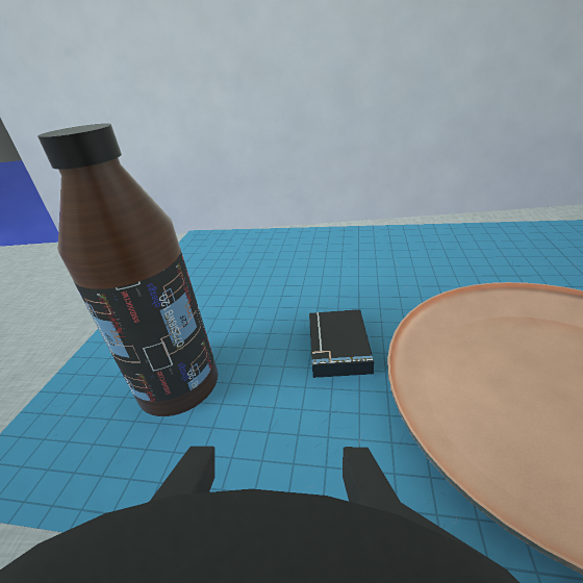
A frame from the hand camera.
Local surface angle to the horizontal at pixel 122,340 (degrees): 90
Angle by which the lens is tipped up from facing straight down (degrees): 56
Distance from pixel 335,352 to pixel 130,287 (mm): 134
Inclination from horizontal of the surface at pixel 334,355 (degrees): 0
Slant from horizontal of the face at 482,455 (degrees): 0
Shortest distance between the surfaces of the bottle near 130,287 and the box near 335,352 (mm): 67
